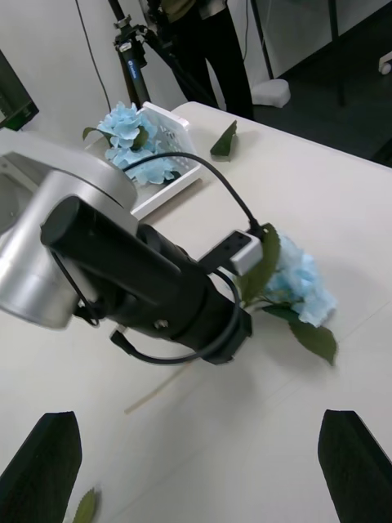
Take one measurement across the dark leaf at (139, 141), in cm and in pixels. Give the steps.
True size ≈ 4.8 cm
Opposite edges: (136, 150), (145, 128)
Size in the image = √((145 - 136)² + (150 - 128)²) = 24 px
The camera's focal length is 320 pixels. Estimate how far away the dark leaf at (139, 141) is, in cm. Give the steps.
Depth = focal length · true size / size in the image = 320 · 4.8 / 24 = 64.0 cm
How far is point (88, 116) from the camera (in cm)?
205.4
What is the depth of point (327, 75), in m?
2.205
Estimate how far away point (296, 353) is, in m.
0.370
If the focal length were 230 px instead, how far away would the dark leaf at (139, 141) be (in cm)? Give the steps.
Depth = focal length · true size / size in the image = 230 · 4.8 / 24 = 46.0 cm
